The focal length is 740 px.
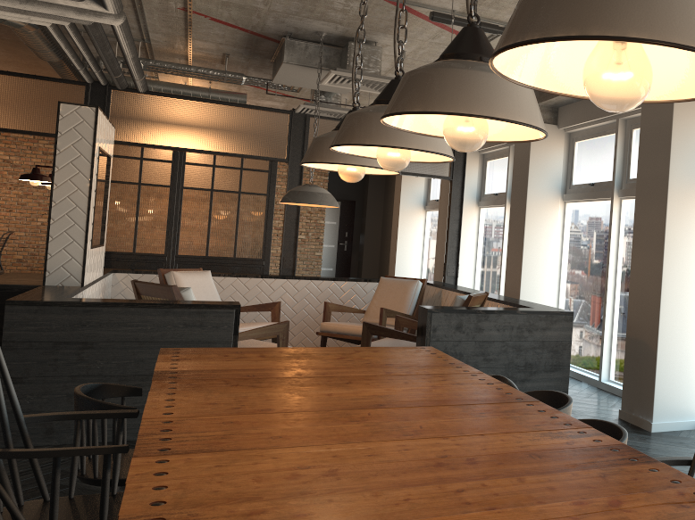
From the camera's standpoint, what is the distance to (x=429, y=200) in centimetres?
1338

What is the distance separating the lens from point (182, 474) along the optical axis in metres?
1.76

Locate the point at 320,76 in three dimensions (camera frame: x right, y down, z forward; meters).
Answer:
(-0.23, -1.64, 7.05)

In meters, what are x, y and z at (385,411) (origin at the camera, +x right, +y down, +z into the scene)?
(0.12, 0.45, 2.32)

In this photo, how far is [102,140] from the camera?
657 centimetres

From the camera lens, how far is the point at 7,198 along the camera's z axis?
1354cm

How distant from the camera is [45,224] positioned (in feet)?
44.7

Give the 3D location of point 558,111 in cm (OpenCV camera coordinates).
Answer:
(221, -163, 787)

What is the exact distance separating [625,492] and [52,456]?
1.47 m

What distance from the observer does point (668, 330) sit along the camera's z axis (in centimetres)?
511

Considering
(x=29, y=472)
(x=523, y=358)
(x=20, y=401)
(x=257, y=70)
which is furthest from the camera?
(x=257, y=70)

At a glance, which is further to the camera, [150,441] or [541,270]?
[541,270]

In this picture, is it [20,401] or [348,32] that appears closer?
[20,401]

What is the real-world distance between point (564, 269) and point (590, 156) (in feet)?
4.23

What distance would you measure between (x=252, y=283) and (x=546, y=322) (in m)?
3.90

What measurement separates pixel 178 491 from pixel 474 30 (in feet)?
3.61

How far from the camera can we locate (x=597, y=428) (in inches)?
95.5

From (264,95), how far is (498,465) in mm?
9529

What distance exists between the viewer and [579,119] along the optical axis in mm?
7369

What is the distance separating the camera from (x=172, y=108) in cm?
919

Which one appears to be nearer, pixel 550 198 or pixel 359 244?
pixel 550 198

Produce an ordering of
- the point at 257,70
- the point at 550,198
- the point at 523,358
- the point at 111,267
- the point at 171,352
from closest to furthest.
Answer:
1. the point at 171,352
2. the point at 523,358
3. the point at 550,198
4. the point at 257,70
5. the point at 111,267

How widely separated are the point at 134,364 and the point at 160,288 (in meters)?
0.74
